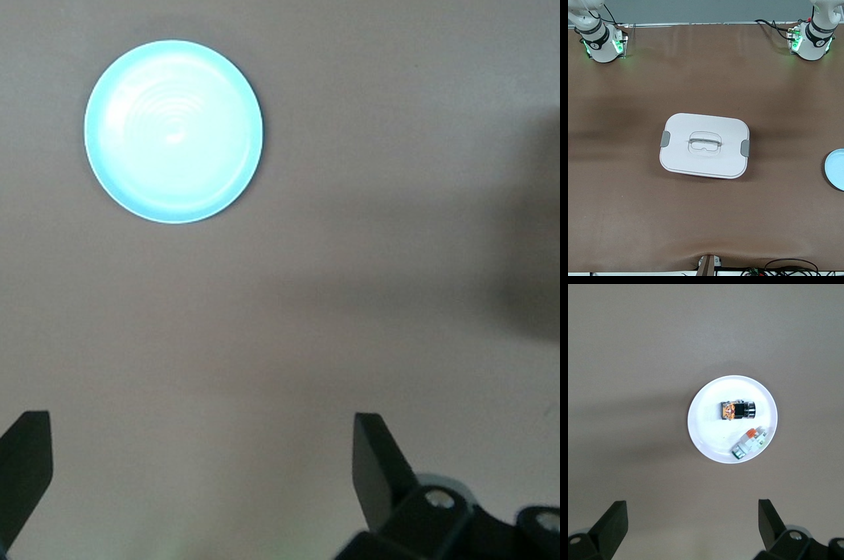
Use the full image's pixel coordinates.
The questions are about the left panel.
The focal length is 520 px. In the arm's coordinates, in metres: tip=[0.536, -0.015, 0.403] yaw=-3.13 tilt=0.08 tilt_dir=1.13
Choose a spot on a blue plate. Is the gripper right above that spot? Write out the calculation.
Blue plate: at (174, 130)
Going straight down, the gripper lands at: (238, 243)
Offset right in the image ≈ -0.065 m
Offset up in the image ≈ 0.124 m
Image right, in the arm's axes = (cos(yaw), sin(yaw)) = (cos(-3.13), sin(-3.13)) = (-1.000, -0.012)
Image up, in the arm's axes = (-sin(yaw), cos(yaw)) = (0.012, -1.000)
Move = offset right × image right + offset up × image up = -0.065 × (-1.000, -0.012) + 0.124 × (0.012, -1.000) = (0.066, -0.123) m
Goal = tip + move = (0.536, -0.015) + (0.066, -0.123) = (0.602, -0.138) m
Length of the move = √(0.066² + (-0.123)²) = 0.140 m
Lined up (within 0.02 m)? 0.140 ≥ 0.02, so no
